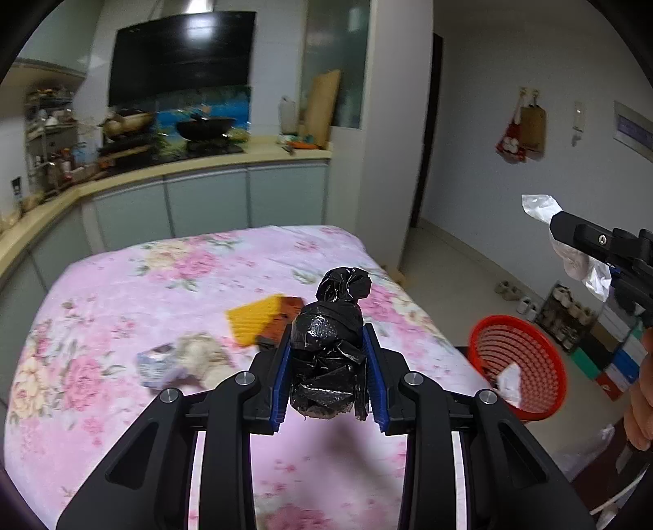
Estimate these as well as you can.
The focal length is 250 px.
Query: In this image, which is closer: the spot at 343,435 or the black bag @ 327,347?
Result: It looks like the black bag @ 327,347 is nearer.
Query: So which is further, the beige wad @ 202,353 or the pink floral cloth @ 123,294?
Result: Looks like the pink floral cloth.
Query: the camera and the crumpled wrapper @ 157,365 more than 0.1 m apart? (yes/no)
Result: yes
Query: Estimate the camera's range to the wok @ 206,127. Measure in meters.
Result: It's about 0.920 m away.
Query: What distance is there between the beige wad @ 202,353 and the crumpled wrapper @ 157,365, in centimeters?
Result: Looks like 6.2 cm.
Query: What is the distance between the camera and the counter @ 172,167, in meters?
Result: I'd say 0.817 m.
